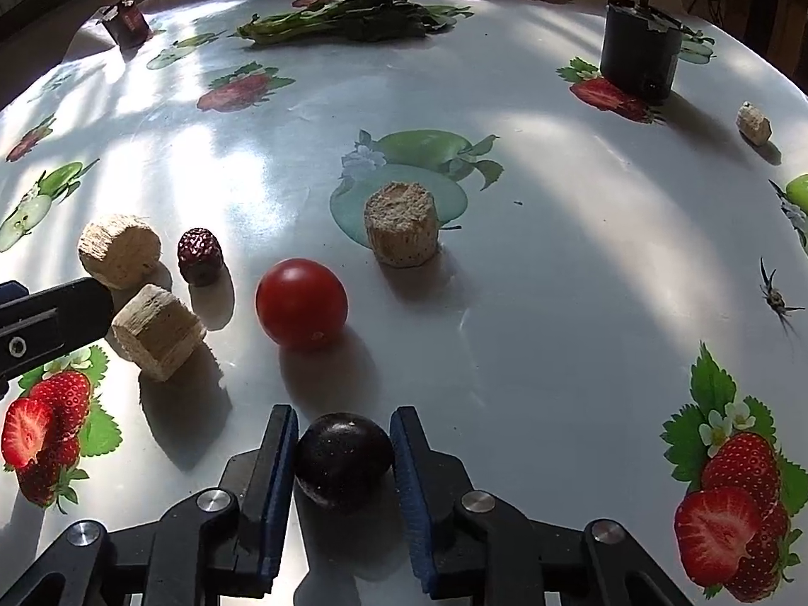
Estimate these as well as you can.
(1) Judging sizes from this photo as if everything were the same distance away, would you overestimate or underestimate the size of the cup relative to the plum?
Solution: Underestimate.
(2) To centre the date in the next shot, should the wrist yaw left or right?
Solution: Left.
(3) To set a sponge in the same half of the image as the date, should the robot put it in the left or right half?
Solution: Left.
(4) If the cup and the plum were both pushed leftward across the camera's view, which of the cup or the plum would be in the lead?
Solution: The plum.
(5) To touch the cup, would the camera have to travel farther than the tomato @ (301, 302) is from it?
Solution: Yes.
(6) Between saying the cup is on the photo's right and saying it is on the photo's left, which is the mistake, the second or the first?
Solution: The second.
